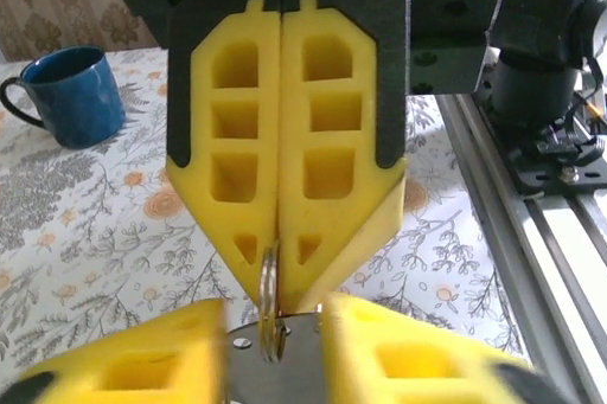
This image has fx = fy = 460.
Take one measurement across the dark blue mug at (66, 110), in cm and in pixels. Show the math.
Physical size ≈ 11.2 cm
Edges: (44, 55), (81, 148)
Apparent size = sqrt((81 - 44)^2 + (148 - 55)^2) = 100 px
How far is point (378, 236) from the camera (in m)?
0.10
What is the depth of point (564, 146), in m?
0.37
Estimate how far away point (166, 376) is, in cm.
6.6
